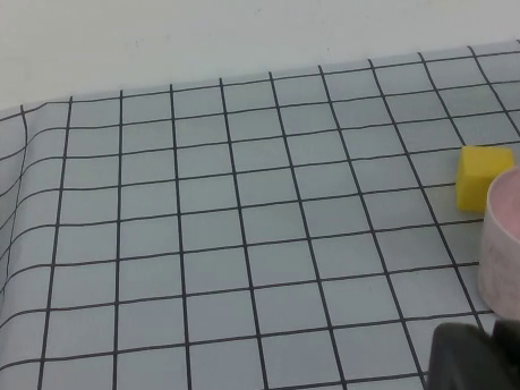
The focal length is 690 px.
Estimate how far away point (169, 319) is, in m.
0.51
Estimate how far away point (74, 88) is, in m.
0.73
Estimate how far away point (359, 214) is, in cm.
57.9
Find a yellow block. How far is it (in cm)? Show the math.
Location: (480, 162)
Endpoints: (482, 211), (486, 147)
Span in the image = √((486 − 482)² + (211 − 147)²) = 64 px
Physical span ≈ 5.3 cm
Depth = focal length × physical span ÷ span in the image = 690 × 5.3 ÷ 64 = 57.1 cm
